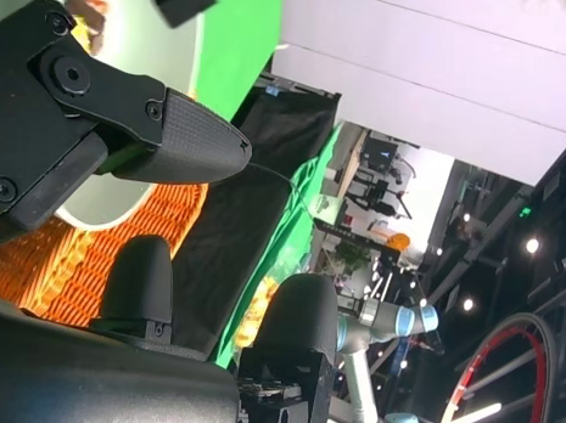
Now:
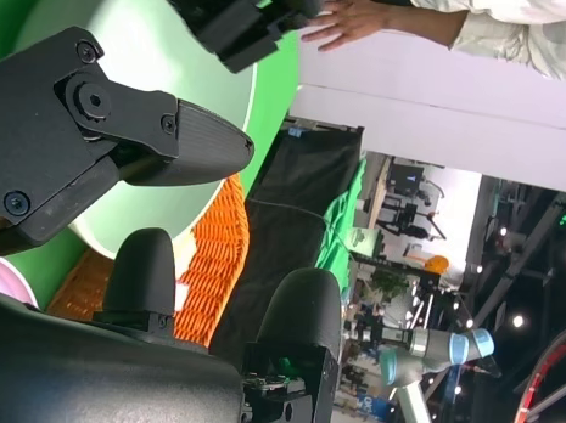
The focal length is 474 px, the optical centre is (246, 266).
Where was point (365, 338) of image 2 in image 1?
hidden
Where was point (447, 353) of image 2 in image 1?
[393, 324]
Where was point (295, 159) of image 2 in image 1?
[269, 118]
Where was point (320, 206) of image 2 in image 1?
[289, 168]
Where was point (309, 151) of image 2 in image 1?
[284, 111]
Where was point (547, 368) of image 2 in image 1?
[487, 351]
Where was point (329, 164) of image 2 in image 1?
[302, 127]
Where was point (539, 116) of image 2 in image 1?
[514, 106]
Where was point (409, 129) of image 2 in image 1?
[388, 103]
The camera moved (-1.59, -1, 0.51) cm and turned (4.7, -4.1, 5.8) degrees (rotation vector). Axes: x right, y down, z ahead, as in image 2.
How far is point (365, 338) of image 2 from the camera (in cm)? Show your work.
Same point in image 1: hidden, so can't triangulate
Estimated depth ≈ 132.5 cm
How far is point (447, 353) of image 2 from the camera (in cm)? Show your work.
Same point in image 1: (393, 324)
Lens distortion: small
Without the rotation = (393, 324) rotated by (-4.7, 4.1, -5.8) degrees = (441, 348)
Disparity in x = 441 - 447 = -6 px, too small to triangulate
Estimated depth ≈ 119.3 cm
